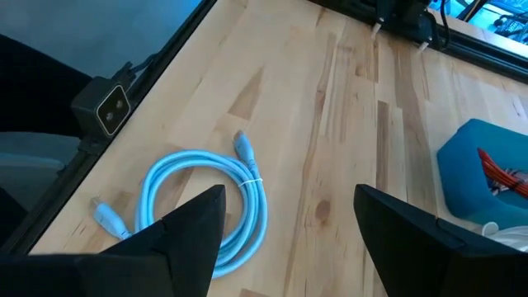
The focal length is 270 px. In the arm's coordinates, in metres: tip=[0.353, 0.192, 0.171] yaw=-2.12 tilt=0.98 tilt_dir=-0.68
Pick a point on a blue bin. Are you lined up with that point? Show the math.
Blue bin: at (481, 207)
Where the gripper would land if it went straight down: (246, 274)
Offset right in the picture ≈ 0.265 m
Offset up in the picture ≈ 0.073 m
Picture right, in the arm's axes = (cos(yaw), sin(yaw)) = (cos(-2.12), sin(-2.12)) = (-0.522, -0.853)
Picture up, in the arm's axes = (-sin(yaw), cos(yaw)) = (0.853, -0.522)
Move = offset right × picture right + offset up × picture up = 0.265 × (-0.522, -0.853) + 0.073 × (0.853, -0.522) = (-0.076, -0.264) m
Target = tip + move = (0.353, 0.192) + (-0.076, -0.264) = (0.277, -0.072) m
Distance to move = √((-0.076)² + (-0.264)²) = 0.275 m
Lined up (within 0.02 m)? 0.275 ≥ 0.02, so no
